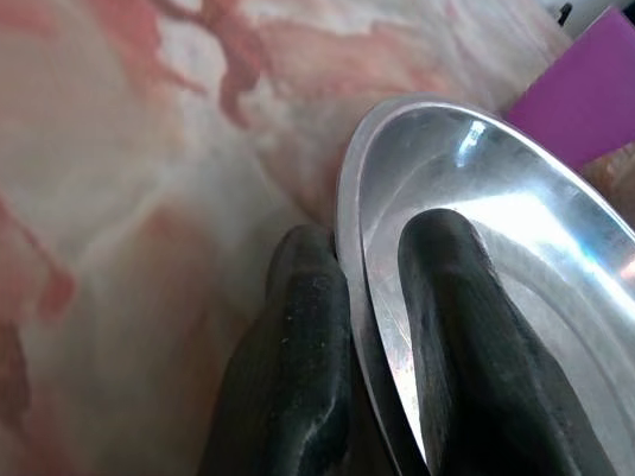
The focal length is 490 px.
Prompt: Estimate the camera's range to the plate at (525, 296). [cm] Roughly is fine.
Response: 20 cm, roughly.

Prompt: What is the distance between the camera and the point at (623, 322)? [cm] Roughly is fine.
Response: 20 cm from the camera.

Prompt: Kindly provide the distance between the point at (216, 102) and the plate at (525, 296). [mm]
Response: Somewhere around 142 mm.

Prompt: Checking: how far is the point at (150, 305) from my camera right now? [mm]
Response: Depth: 101 mm.

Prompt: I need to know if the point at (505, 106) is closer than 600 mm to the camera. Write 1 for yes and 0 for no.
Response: 1

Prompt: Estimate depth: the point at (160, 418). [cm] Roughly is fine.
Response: Somewhere near 9 cm.

